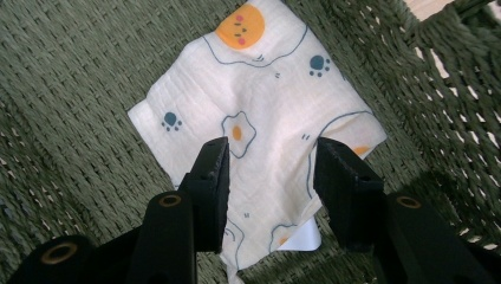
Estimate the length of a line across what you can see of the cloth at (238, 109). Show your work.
Physical size ≈ 14.4 cm
Endpoints: (189, 44), (315, 210)
Size in pixels = √((315 − 189)² + (210 − 44)²) = 208 px
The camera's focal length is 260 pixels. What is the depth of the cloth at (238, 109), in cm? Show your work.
Depth = focal length × physical size ÷ size in pixels = 260 × 14.4 ÷ 208 = 18.0 cm
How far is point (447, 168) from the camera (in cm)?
17.5
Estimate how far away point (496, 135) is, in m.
0.12
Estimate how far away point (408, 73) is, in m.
0.15
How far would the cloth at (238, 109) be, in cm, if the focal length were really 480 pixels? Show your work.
Depth = focal length × physical size ÷ size in pixels = 480 × 14.4 ÷ 208 = 33.2 cm
